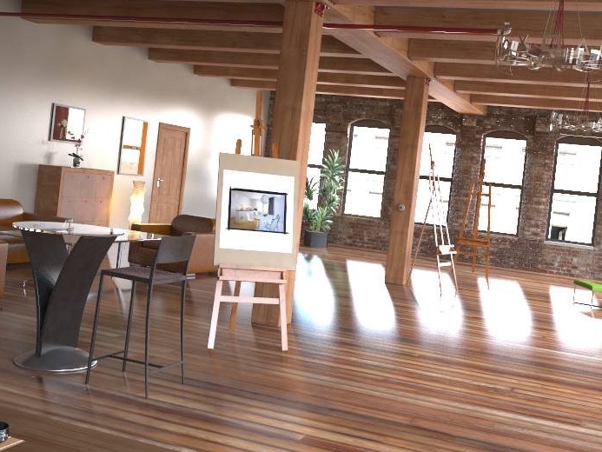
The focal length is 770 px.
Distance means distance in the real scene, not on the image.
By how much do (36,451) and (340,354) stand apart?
14.1ft

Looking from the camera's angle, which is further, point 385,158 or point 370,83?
point 385,158

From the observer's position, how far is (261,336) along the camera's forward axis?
6.83 metres

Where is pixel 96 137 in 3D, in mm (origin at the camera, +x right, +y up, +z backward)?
(-3165, 1375, -12104)

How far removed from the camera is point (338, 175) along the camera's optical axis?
15977mm

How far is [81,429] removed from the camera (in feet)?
8.34

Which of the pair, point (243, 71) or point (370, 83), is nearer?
point (370, 83)

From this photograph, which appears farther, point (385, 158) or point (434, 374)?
point (385, 158)

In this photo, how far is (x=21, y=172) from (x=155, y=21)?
3333mm

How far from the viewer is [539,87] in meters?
11.9

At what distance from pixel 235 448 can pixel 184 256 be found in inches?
55.3

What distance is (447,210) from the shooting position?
52.8ft

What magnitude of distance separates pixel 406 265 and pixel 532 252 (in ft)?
16.1

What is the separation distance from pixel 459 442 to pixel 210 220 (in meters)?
6.61

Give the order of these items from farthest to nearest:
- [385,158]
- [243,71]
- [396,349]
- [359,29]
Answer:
[385,158], [243,71], [359,29], [396,349]

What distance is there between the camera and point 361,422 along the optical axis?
15.4ft

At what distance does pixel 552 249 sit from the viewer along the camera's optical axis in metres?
15.1

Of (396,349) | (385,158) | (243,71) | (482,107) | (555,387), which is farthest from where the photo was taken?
(385,158)

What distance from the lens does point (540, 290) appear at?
12.5 metres

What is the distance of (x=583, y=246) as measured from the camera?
14899mm

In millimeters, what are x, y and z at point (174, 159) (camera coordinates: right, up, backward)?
(-2317, 1223, -14214)

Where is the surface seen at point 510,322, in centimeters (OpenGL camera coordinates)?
(246, -113, -899)

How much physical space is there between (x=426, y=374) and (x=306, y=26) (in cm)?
336
